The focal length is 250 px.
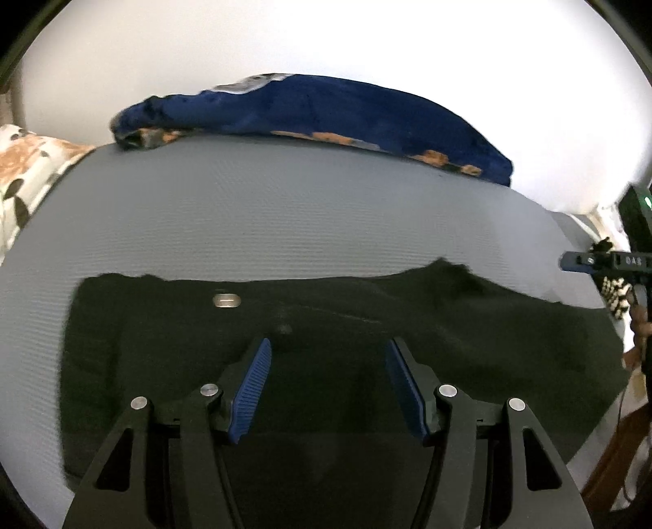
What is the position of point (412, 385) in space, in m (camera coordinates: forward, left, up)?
(0.080, -0.031, -0.039)

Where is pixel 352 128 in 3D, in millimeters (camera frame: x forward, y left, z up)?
(341, -41, 230)

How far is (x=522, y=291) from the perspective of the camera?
0.848 feet

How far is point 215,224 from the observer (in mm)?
233

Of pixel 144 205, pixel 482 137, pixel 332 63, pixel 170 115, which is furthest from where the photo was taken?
pixel 482 137

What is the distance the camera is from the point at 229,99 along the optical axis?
0.941ft

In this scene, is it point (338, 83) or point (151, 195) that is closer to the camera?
point (151, 195)

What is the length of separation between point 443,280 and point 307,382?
0.149 m

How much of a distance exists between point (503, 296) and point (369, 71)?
434 millimetres

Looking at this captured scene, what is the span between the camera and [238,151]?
12.84 inches

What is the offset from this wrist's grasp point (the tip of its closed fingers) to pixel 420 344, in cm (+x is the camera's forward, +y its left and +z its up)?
(3.2, -6.7, -1.3)

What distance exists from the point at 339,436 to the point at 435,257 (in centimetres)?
21.2

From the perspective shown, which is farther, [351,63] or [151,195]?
[351,63]

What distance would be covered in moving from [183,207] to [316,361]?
222mm

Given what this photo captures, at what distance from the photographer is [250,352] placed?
100 millimetres

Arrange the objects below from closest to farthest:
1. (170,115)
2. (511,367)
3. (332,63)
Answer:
(511,367)
(170,115)
(332,63)

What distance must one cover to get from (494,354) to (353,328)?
0.130 m

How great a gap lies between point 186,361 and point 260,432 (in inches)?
2.26

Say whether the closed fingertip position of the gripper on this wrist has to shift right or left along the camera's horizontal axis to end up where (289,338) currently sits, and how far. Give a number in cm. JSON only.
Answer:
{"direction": "left", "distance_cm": 2.1}

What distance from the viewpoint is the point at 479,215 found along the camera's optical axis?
0.343 meters

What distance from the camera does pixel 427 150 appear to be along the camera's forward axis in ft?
1.223

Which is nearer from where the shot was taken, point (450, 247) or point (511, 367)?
point (511, 367)

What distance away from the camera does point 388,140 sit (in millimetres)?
359

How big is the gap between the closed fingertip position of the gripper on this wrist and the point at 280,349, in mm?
28

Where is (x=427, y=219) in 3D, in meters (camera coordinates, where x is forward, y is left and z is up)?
(0.301, -0.132, 0.074)

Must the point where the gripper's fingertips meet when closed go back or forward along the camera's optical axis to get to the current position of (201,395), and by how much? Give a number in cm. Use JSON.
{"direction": "back", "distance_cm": 6.1}

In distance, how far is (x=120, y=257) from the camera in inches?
7.38
